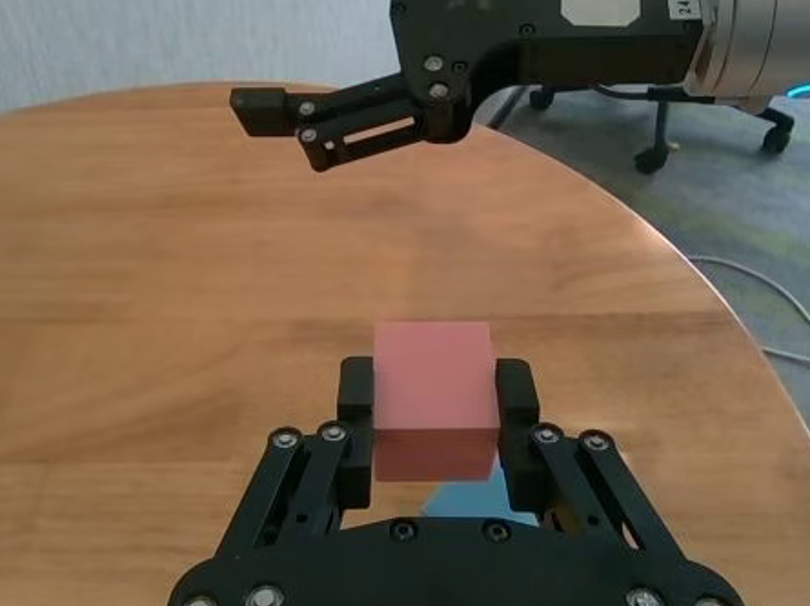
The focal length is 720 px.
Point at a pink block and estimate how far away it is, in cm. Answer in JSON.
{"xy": [437, 414], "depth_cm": 16.8}
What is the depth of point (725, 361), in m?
0.33
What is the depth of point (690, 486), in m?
0.28
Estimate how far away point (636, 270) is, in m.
0.37
